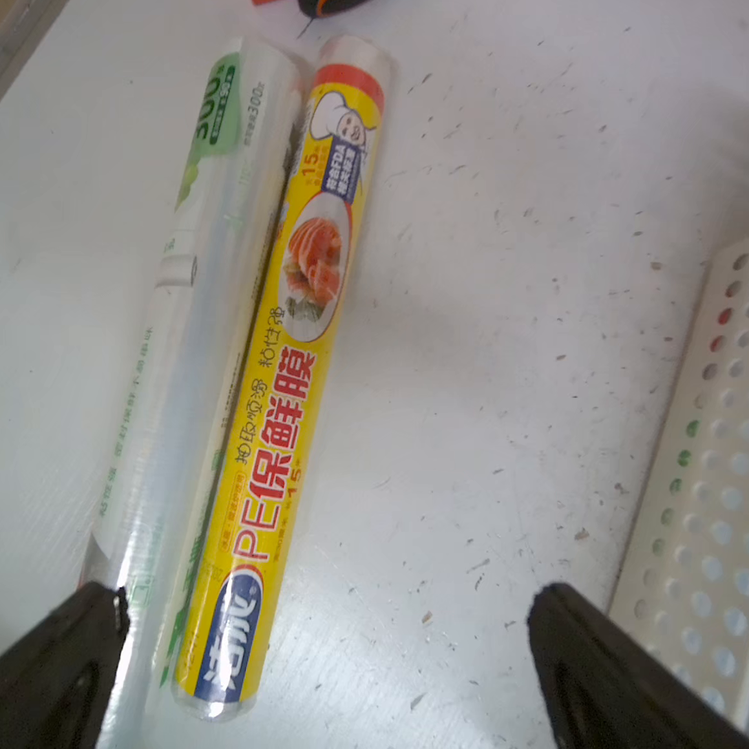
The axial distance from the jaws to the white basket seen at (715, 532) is 7 centimeters.
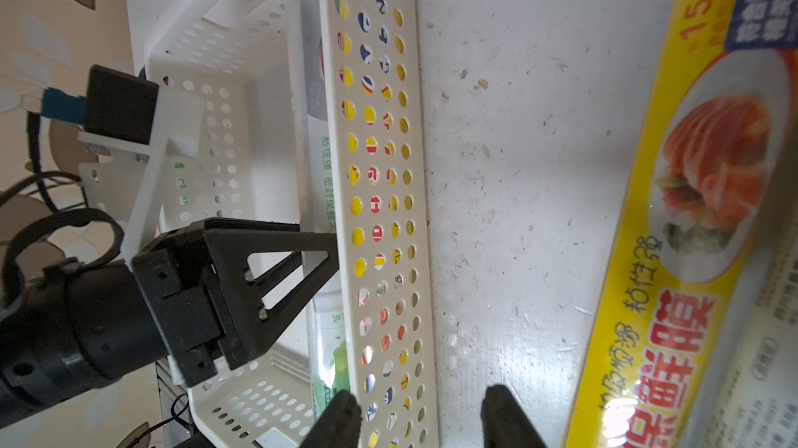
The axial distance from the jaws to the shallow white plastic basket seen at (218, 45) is 23 centimeters.
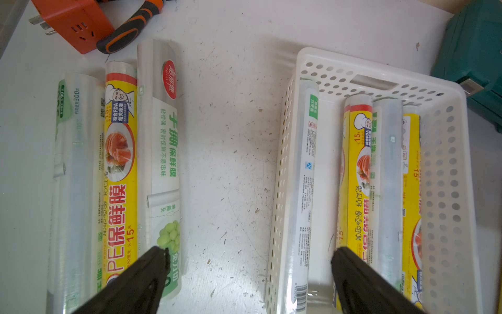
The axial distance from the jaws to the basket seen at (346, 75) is 21 centimeters.
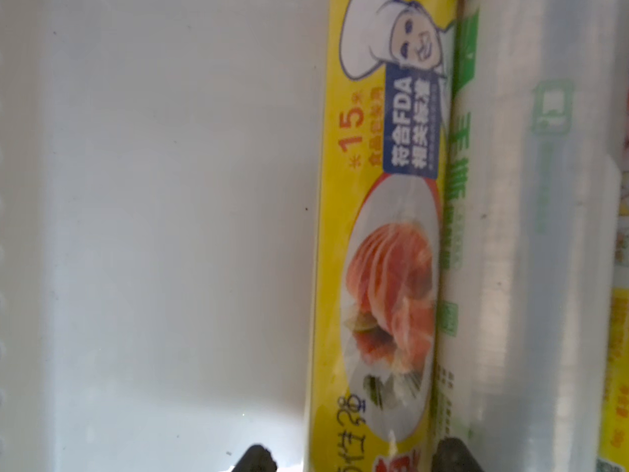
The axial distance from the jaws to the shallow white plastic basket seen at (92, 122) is 7 centimeters.
